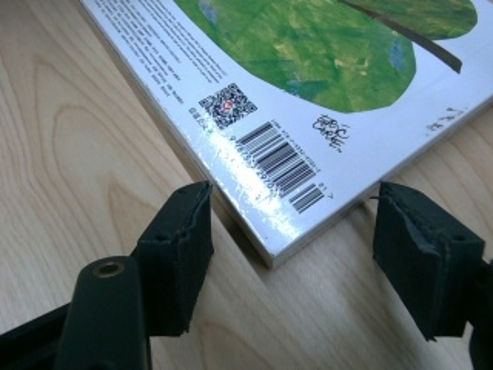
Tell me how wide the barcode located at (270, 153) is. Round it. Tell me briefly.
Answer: Close to 1 centimeter.
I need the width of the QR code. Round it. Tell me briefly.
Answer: It's about 1 centimeter across.
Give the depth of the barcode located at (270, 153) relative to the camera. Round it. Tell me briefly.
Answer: Roughly 9 centimeters from the viewpoint.
